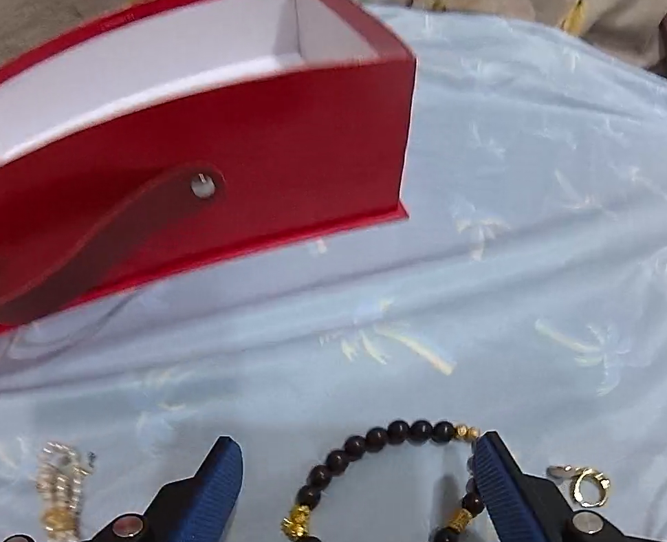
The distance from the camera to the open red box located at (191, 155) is 165 millimetres.
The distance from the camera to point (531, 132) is 308 millimetres.
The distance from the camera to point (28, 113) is 313 millimetres.
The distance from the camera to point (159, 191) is 167 millimetres.
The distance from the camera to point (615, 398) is 143 millimetres.
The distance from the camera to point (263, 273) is 203 millimetres.
